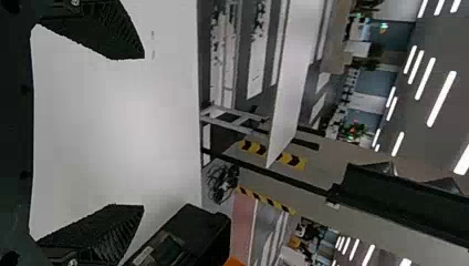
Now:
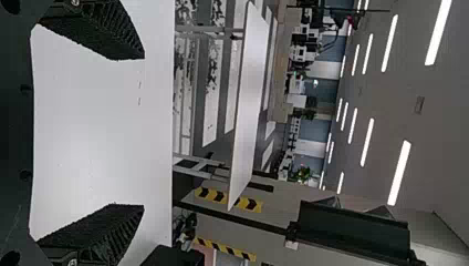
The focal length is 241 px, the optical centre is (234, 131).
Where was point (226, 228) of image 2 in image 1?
[267, 181]
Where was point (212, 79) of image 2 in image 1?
[259, 25]
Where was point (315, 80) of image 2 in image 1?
[384, 23]
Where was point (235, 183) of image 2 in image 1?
[275, 141]
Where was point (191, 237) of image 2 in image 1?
[234, 186]
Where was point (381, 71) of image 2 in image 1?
out of view
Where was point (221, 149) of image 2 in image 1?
[266, 102]
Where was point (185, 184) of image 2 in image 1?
[227, 136]
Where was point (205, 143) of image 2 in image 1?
[249, 95]
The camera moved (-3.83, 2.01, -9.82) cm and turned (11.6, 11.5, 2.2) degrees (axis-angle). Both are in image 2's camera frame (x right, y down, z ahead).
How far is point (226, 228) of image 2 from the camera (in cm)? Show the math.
Match in image 1: (267, 181)
Lens distortion: small
With the camera's turn undone = (267, 181) rotated by (-11.6, -11.5, -2.2) degrees = (222, 234)
Shift in y = 234 - 228 = 6 px, too small to triangulate
Estimated depth ≈ 273.6 cm
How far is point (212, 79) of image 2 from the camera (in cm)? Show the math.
Match in image 1: (259, 25)
Lens distortion: small
With the camera's turn undone = (259, 25) rotated by (-11.6, -11.5, -2.2) degrees = (207, 79)
Shift in x = 207 - 212 = -5 px, too small to triangulate
Estimated depth ≈ 275.4 cm
